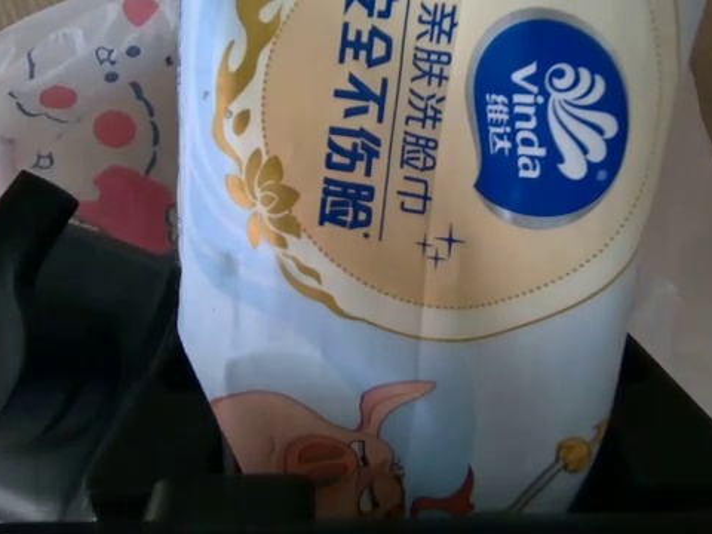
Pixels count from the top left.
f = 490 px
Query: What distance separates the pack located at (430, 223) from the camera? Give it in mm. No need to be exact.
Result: 64mm
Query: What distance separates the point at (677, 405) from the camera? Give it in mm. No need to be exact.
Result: 79mm
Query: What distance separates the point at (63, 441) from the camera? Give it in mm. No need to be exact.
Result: 92mm
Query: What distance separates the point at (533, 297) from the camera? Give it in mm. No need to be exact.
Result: 65mm
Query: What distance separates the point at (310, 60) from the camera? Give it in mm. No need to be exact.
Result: 60mm
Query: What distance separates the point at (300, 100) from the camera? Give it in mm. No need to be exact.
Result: 61mm
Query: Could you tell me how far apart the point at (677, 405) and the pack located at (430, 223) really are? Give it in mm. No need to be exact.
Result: 53mm
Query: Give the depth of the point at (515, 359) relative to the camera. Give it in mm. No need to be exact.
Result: 66mm
